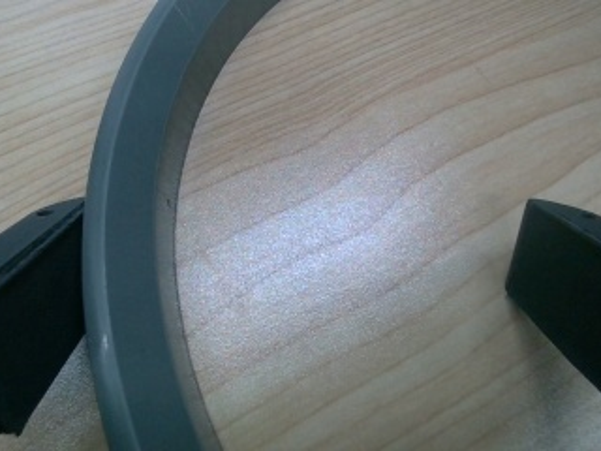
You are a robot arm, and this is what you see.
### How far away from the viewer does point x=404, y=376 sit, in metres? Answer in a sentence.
Point x=404, y=376 has a depth from the camera of 0.089 metres.

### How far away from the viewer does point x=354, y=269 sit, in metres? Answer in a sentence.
Point x=354, y=269 has a depth from the camera of 0.098 metres.

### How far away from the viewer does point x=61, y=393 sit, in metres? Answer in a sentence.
Point x=61, y=393 has a depth from the camera of 0.084 metres.

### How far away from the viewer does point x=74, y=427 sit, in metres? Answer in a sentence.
Point x=74, y=427 has a depth from the camera of 0.082 metres.

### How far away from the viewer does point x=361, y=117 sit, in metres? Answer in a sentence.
Point x=361, y=117 has a depth from the camera of 0.114 metres.

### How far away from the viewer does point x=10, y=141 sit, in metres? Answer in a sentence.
Point x=10, y=141 has a depth from the camera of 0.105 metres.

